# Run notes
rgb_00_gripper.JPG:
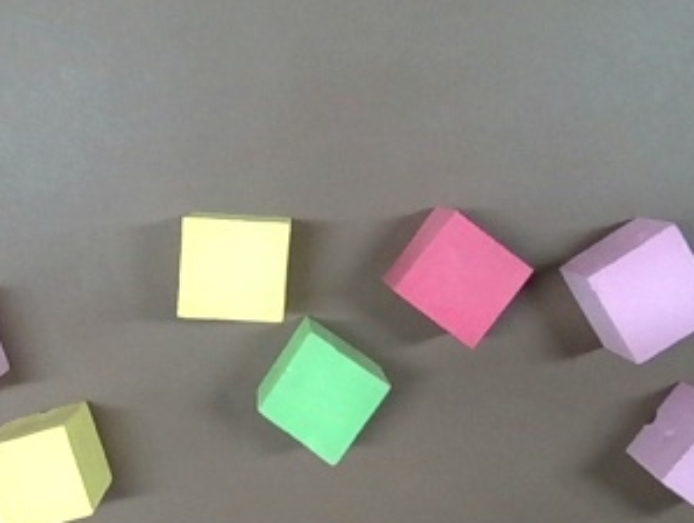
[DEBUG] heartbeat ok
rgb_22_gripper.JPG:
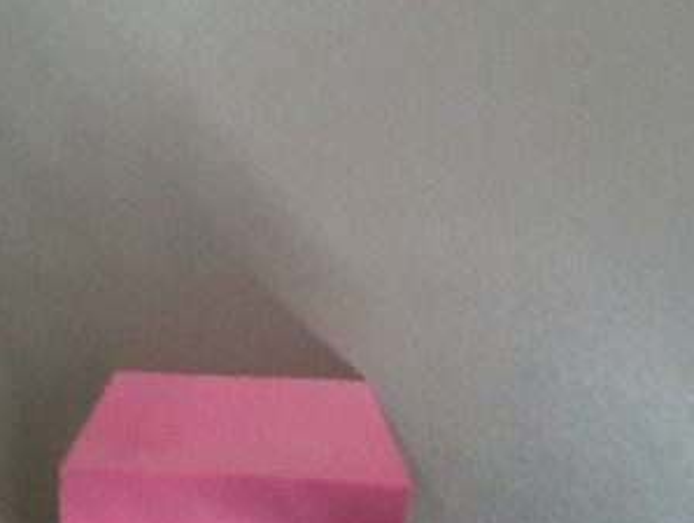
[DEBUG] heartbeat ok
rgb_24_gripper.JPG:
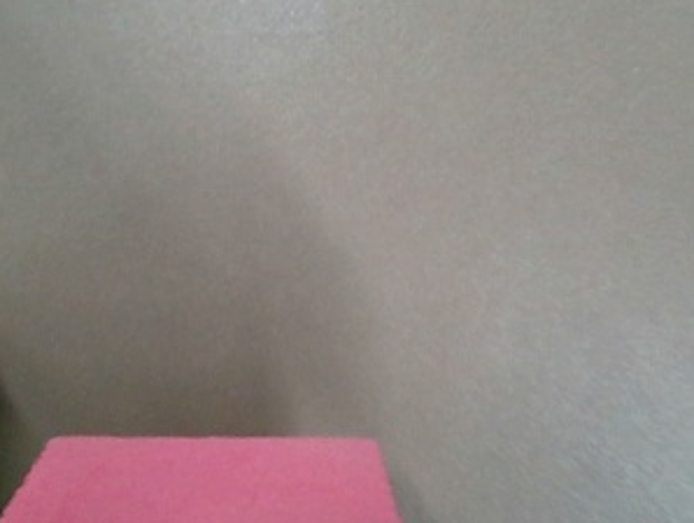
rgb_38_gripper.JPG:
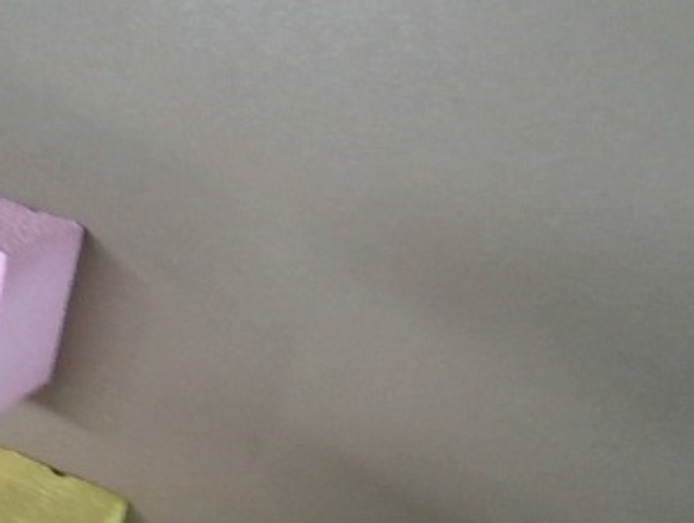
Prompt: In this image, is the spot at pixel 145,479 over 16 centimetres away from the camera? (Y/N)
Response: Y

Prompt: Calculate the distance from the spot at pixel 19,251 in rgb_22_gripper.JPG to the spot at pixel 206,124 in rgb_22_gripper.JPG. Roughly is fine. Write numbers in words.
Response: five centimetres

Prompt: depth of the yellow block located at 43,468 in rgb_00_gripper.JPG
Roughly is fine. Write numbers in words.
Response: fifty-four centimetres

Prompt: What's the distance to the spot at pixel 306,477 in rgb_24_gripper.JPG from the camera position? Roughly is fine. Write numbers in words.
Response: fourteen centimetres

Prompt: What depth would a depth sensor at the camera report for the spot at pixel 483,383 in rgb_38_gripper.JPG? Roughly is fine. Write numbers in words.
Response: thirty-two centimetres

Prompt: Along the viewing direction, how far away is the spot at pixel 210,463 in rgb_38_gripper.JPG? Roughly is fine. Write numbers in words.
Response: thirty-four centimetres

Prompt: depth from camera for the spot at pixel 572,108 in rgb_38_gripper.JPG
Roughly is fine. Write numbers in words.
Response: thirty centimetres

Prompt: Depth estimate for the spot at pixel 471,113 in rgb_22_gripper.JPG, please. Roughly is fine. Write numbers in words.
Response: twenty centimetres

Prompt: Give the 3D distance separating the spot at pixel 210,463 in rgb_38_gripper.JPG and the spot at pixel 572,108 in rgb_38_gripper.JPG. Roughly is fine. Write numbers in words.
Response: eighteen centimetres

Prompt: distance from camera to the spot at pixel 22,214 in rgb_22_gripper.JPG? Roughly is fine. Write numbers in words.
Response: twenty centimetres

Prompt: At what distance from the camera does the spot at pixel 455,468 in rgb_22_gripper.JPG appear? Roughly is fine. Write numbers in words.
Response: twenty-two centimetres

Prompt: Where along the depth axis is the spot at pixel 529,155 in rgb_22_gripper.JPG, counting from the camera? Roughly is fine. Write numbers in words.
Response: twenty-one centimetres

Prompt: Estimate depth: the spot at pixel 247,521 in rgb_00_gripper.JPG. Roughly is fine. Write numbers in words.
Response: sixty-one centimetres

